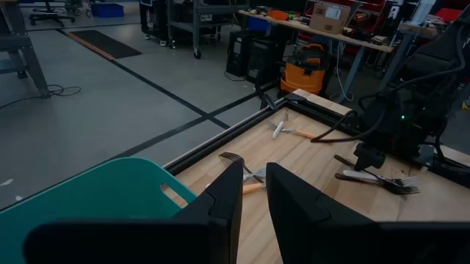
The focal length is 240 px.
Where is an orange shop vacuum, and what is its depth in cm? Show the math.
Position in the image: (305, 75)
Opposite edges: (285, 66), (328, 70)
Span in the image = sqrt((328 - 285)^2 + (70 - 66)^2) = 43 px
Real span: about 47.3 cm
Depth = focal length * real span / span in the image = 240 * 47.3 / 43 = 264.0 cm
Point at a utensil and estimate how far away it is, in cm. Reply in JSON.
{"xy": [397, 190], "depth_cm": 53.3}
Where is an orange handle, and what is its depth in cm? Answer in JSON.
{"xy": [250, 188], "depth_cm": 47.8}
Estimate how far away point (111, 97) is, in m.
2.423
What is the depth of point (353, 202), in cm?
49.2
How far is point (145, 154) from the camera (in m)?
1.790
